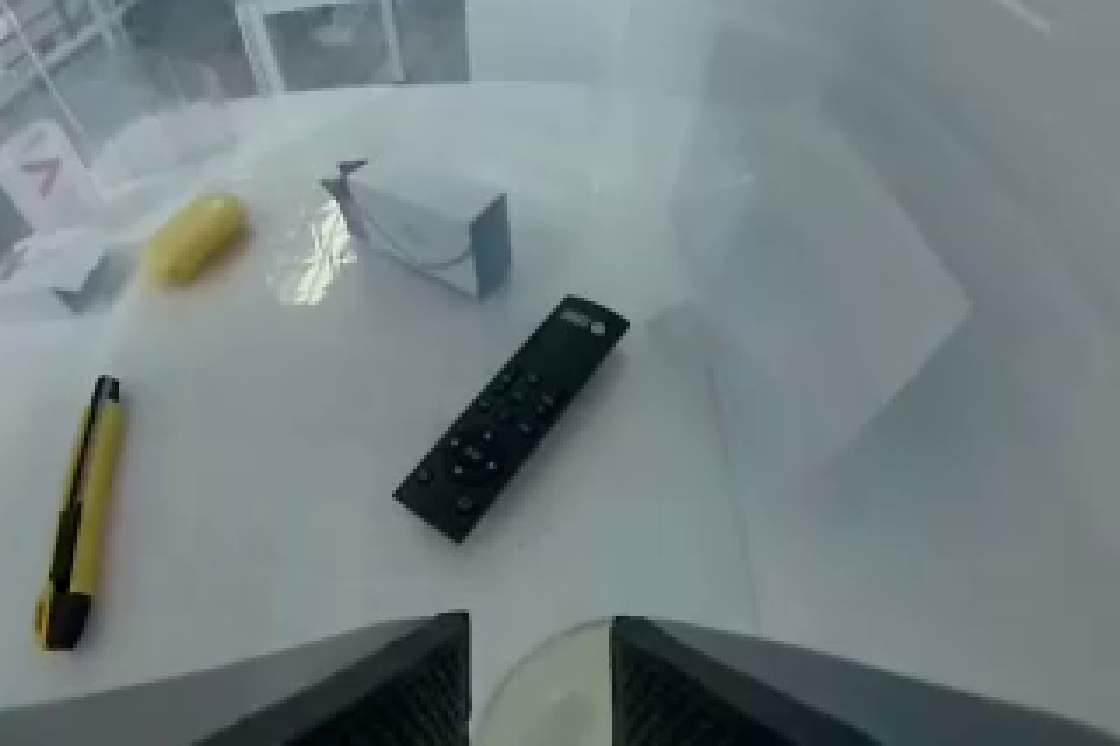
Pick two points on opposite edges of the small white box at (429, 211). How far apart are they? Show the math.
True span ≈ 6.4 cm
Endpoints: (410, 269), (443, 169)
Span in the image = √((443 - 410)² + (269 - 169)²) = 105 px
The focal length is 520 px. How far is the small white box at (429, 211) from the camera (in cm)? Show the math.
Depth = focal length · true span / span in the image = 520 · 6.4 / 105 = 31.7 cm
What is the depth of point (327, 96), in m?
0.478
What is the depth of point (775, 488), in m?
0.242
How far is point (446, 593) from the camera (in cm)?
22.0
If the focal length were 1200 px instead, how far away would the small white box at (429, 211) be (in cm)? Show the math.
Depth = focal length · true span / span in the image = 1200 · 6.4 / 105 = 73.1 cm
